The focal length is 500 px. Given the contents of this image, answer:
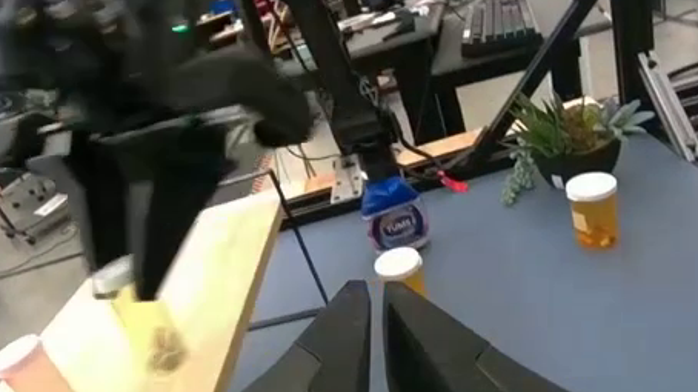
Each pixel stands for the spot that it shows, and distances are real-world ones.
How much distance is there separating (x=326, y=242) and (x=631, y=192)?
376 millimetres

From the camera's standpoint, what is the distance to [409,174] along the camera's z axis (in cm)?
76.1

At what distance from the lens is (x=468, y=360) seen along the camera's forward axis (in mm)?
68

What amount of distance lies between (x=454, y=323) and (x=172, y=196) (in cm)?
18.7

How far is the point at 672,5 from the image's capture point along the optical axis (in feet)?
11.710

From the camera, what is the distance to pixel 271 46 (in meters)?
1.133

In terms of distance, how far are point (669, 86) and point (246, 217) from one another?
1.778ft

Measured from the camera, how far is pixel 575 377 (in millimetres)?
381

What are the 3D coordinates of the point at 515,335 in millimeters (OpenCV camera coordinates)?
(146, 123, 437)

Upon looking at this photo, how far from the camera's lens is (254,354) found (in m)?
0.524

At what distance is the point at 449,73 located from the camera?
1076 millimetres

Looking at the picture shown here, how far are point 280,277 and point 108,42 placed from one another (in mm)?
455

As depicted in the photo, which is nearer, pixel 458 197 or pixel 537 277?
pixel 537 277

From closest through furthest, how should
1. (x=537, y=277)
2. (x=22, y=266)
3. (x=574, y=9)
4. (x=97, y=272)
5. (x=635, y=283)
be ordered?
(x=97, y=272)
(x=635, y=283)
(x=537, y=277)
(x=574, y=9)
(x=22, y=266)

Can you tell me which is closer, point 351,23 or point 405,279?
point 405,279

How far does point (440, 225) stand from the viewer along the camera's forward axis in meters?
0.636

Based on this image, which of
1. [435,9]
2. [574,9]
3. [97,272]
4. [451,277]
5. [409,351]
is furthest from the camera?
[435,9]

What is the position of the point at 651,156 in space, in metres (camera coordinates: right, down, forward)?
(0.372, -0.049, 0.626)

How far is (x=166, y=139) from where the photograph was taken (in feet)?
0.743

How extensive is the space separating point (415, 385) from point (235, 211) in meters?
0.452

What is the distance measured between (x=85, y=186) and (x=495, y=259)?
1.378ft

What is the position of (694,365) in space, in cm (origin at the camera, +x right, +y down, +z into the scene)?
(24.9, 12.3, 36.1)
